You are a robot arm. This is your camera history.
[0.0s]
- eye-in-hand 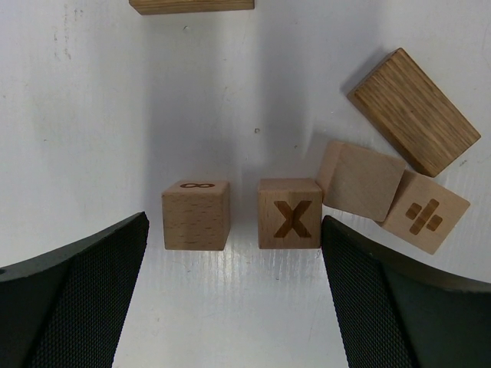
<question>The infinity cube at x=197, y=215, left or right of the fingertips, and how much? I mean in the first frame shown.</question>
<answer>left: 0.6 inches</answer>
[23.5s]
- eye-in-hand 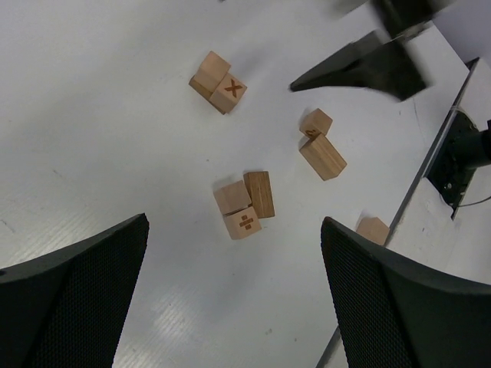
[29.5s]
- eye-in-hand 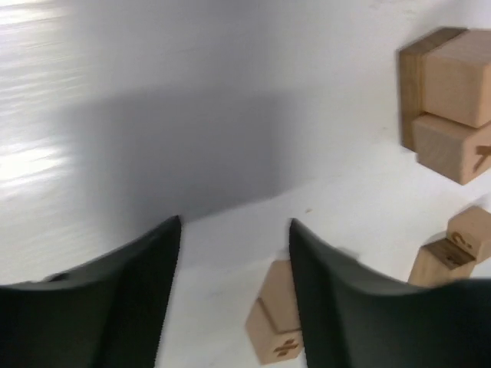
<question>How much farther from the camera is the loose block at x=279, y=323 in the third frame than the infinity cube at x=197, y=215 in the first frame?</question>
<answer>1.6 inches</answer>
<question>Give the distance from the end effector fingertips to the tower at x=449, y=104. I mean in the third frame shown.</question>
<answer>4.5 inches</answer>
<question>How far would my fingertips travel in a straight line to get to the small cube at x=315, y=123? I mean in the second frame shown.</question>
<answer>12.2 inches</answer>
